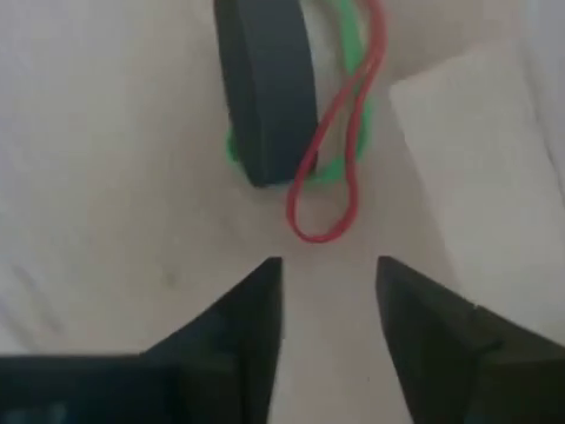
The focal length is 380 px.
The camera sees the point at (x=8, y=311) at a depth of 14 centimeters.
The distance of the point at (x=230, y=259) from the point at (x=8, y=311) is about 8 centimeters.
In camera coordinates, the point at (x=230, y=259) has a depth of 14 centimeters.
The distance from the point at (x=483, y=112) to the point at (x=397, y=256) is 6 centimeters.
